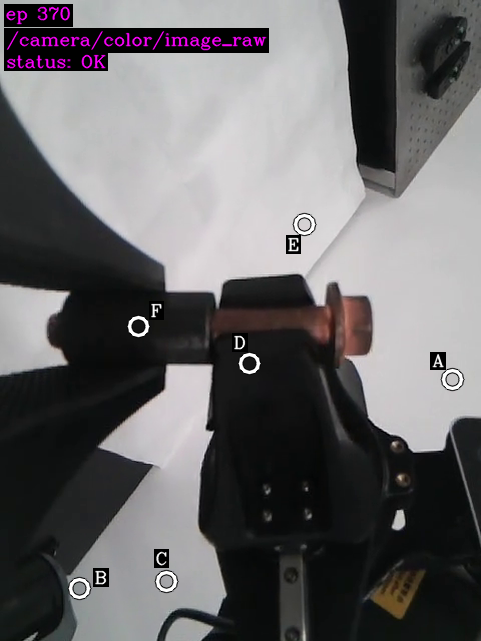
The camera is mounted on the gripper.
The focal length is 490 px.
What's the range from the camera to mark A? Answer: Approximately 66.6 cm.
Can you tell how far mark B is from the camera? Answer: Approximately 68.4 cm.
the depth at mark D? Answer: Approximately 11.9 cm.
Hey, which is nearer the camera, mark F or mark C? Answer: Mark F.
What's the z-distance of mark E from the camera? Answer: Approximately 73.5 cm.
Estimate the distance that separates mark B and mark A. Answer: Approximately 58.2 cm.
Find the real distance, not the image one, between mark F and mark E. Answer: Approximately 65.0 cm.
